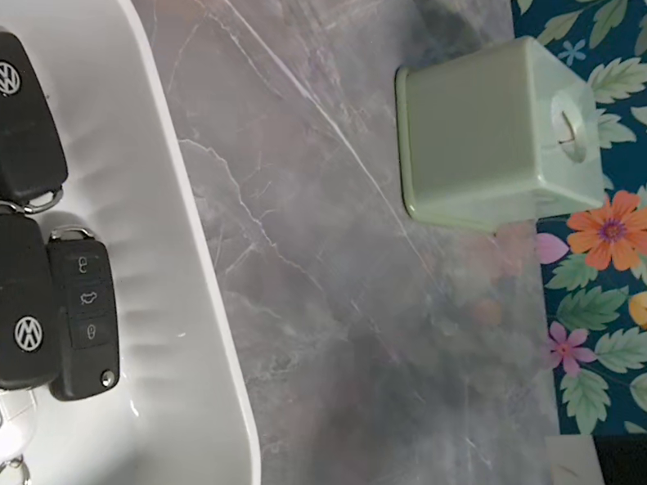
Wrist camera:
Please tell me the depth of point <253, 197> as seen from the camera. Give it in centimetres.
about 34.1 centimetres
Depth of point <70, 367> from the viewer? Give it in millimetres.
about 208 millimetres
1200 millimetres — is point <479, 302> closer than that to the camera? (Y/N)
Y
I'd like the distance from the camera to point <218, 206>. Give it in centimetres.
about 31.5 centimetres
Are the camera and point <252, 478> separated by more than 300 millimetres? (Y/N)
N
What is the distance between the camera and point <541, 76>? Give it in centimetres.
about 48.7 centimetres
